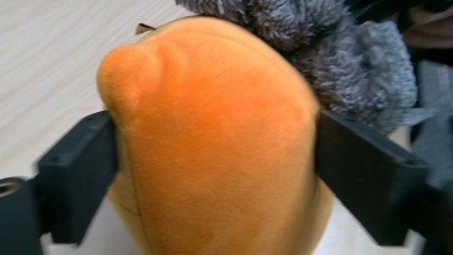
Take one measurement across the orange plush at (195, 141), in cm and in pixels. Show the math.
Real span ≈ 6.6 cm
Endpoints: (119, 149), (316, 129)
Span in the image = sqrt((316 - 119)^2 + (149 - 129)^2) = 198 px
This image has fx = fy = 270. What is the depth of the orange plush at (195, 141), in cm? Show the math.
Distance = focal length * real span / span in the image = 270 * 6.6 / 198 = 9.0 cm
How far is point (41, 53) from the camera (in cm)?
27.1
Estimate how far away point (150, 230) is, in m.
0.09
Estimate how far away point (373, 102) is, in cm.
11.0
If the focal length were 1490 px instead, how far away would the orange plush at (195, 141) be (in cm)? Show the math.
Distance = focal length * real span / span in the image = 1490 * 6.6 / 198 = 49.7 cm
